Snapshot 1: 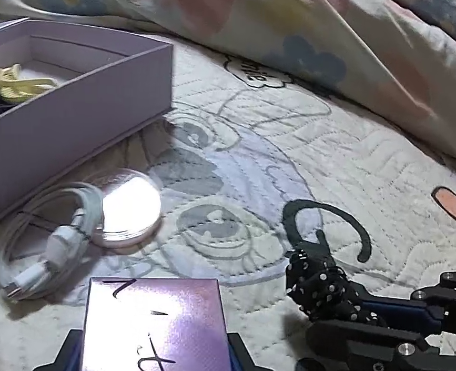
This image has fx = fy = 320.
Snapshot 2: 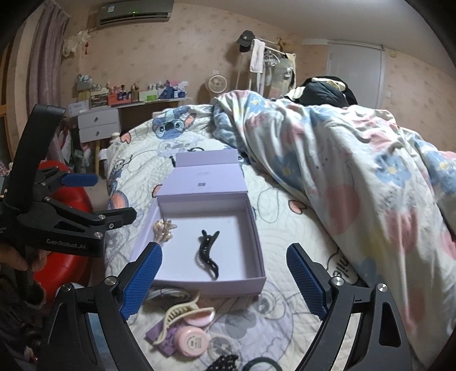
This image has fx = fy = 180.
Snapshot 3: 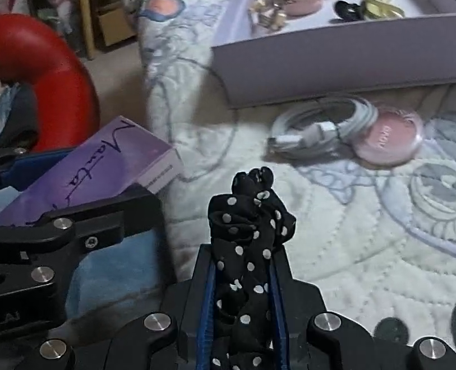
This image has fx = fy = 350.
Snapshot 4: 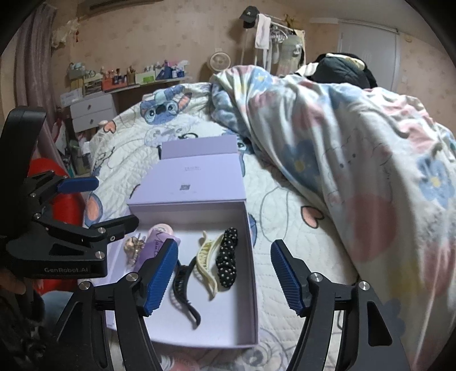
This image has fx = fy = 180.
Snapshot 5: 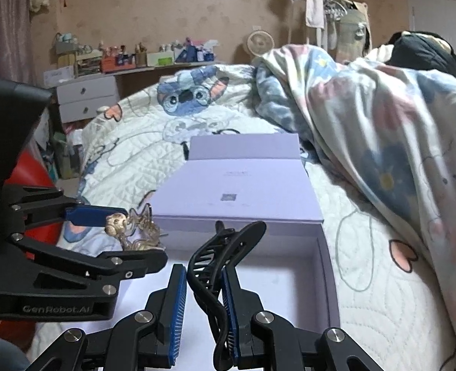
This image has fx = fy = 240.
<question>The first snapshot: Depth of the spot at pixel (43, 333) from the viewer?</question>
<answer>Roughly 0.111 meters</answer>
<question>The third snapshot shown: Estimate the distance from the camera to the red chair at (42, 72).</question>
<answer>Roughly 0.777 meters</answer>
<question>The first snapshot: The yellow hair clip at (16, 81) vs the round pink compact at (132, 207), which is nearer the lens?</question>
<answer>The round pink compact</answer>
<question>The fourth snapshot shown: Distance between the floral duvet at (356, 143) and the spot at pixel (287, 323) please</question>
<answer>Roughly 0.333 meters</answer>
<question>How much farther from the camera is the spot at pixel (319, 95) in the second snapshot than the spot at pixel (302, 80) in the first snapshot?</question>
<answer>0.187 meters</answer>
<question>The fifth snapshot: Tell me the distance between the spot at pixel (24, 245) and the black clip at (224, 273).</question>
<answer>Roughly 0.108 meters</answer>
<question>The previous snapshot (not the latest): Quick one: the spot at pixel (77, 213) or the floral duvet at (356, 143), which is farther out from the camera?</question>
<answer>The spot at pixel (77, 213)</answer>
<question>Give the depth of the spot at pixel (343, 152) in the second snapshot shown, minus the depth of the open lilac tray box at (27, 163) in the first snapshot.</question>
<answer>0.181 meters</answer>
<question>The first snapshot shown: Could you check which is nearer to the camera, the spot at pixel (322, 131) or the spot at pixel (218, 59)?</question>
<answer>The spot at pixel (322, 131)</answer>
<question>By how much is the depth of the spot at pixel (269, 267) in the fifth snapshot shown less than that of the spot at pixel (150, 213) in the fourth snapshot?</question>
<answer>0.052 meters</answer>
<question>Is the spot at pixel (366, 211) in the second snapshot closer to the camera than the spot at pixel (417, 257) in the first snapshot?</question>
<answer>No</answer>
